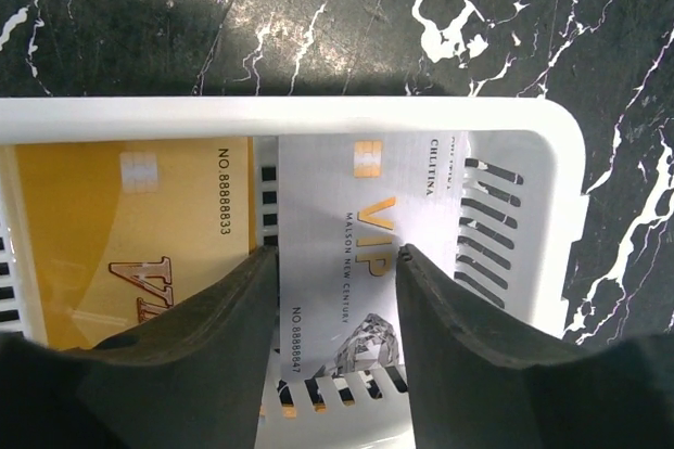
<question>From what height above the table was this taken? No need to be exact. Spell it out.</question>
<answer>fourteen centimetres</answer>
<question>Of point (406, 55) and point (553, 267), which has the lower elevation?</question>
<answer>point (406, 55)</answer>
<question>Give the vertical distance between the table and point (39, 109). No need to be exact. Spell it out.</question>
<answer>four centimetres</answer>
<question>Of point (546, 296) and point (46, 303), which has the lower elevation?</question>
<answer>point (46, 303)</answer>
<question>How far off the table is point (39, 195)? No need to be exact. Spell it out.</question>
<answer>two centimetres</answer>
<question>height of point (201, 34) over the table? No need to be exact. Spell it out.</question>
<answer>zero centimetres</answer>
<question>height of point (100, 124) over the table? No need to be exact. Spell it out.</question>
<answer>four centimetres</answer>
